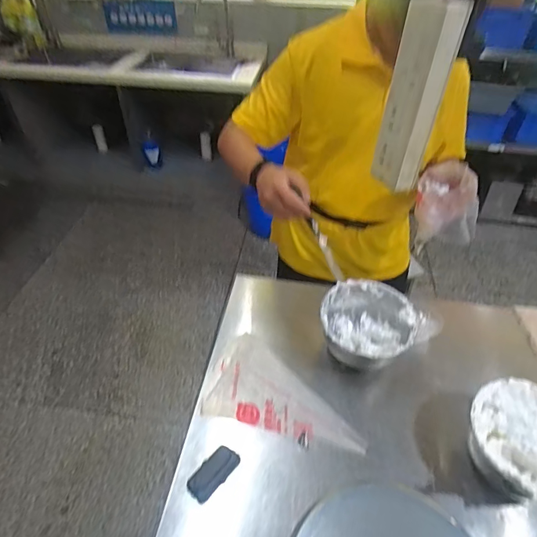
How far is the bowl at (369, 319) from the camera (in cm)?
92.5
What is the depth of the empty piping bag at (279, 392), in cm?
87.8
